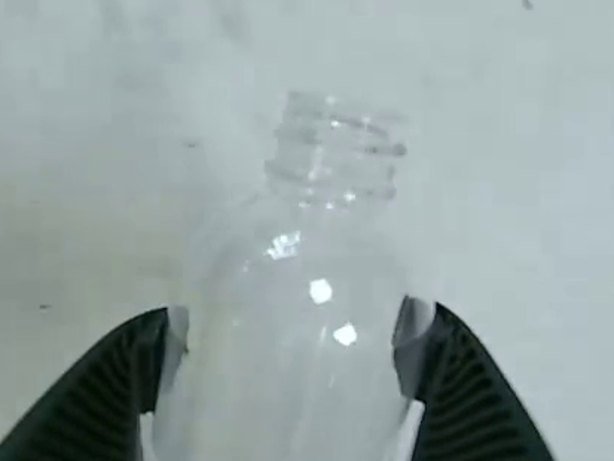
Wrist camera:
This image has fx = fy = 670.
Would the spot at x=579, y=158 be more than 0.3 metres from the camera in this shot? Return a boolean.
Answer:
false
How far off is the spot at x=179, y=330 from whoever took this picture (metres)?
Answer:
0.125 metres
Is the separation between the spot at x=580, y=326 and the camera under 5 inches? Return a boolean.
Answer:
false
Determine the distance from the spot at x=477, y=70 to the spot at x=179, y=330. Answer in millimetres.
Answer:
102 millimetres
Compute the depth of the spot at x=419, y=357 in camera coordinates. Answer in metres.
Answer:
0.122 metres
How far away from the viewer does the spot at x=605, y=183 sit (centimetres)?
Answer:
18.1 centimetres
